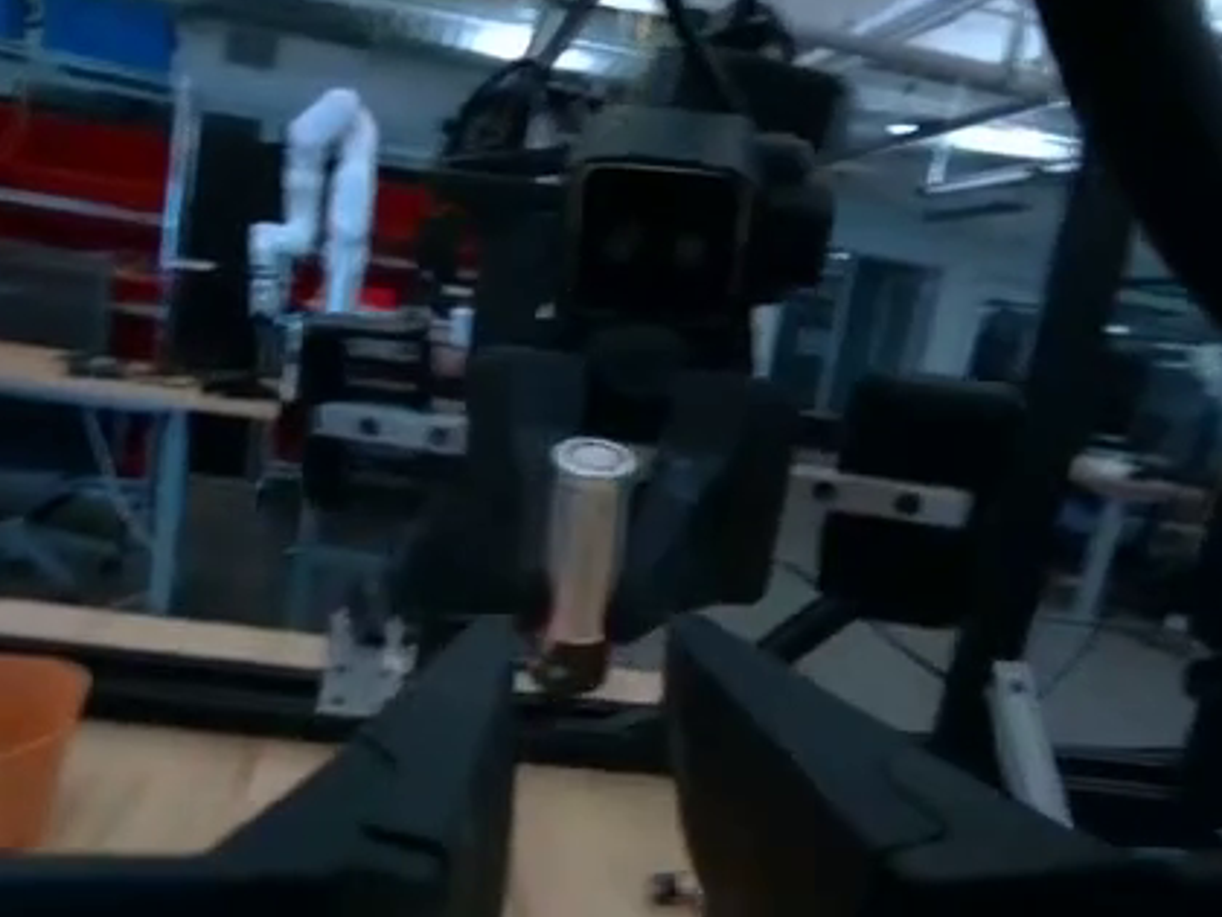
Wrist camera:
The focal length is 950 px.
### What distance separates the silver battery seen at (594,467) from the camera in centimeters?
16.2 centimeters

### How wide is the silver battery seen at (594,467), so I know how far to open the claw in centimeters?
1.3 centimeters

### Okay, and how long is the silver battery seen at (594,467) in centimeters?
3.8 centimeters

